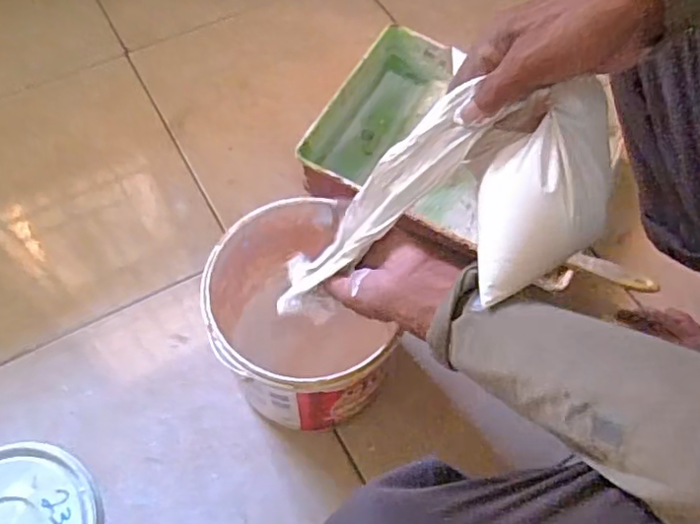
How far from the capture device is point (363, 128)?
2.755 feet

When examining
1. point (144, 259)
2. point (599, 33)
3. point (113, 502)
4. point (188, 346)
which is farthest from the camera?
point (144, 259)

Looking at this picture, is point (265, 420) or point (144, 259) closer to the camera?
point (265, 420)

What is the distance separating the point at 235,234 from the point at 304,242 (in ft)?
0.283

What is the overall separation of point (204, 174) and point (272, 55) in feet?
0.744

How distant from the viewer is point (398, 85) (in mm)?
869

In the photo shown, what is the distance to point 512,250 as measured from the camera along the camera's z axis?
1.248 ft

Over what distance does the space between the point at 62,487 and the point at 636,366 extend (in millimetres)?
553

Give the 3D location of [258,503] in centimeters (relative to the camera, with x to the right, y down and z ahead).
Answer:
(-9.2, 24.4, 60.0)

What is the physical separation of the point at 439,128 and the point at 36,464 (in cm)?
53.2

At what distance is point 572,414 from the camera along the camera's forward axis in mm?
334

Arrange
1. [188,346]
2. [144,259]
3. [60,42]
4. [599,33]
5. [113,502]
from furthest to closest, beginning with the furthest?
[60,42] > [144,259] > [188,346] > [113,502] > [599,33]

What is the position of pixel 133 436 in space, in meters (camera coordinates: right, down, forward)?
(-0.231, 0.187, 0.634)

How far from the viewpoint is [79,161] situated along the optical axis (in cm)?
82.7

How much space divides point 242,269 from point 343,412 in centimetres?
18.5

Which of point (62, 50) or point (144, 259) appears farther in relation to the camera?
point (62, 50)

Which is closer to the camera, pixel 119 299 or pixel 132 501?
pixel 132 501

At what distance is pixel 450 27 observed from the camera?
98.3cm

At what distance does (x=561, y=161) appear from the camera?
37.1cm

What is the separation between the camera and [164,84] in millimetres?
891

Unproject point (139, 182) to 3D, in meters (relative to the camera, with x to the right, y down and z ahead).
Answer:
(-0.275, -0.104, 0.776)

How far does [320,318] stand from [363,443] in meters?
0.163

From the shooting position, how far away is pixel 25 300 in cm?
70.4
